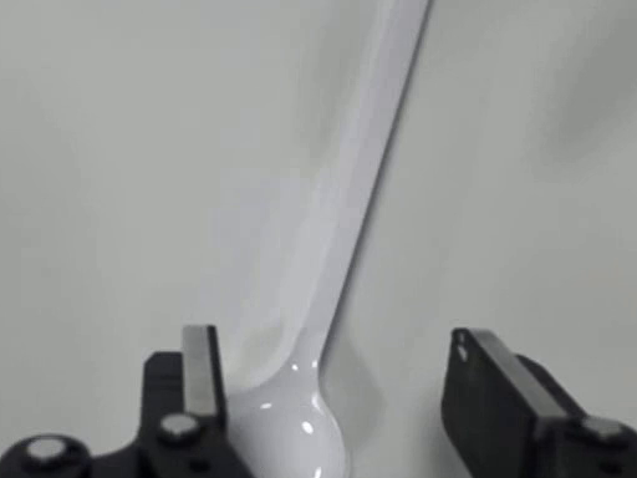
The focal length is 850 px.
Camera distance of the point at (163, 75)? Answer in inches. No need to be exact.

From the look of it, the point at (163, 75) is 7 in from the camera.

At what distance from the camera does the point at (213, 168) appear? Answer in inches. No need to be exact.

In camera coordinates, the point at (213, 168) has a depth of 7 in.

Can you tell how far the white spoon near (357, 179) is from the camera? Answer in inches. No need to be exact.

The distance between the lens and the white spoon near (357, 179) is 8 in.

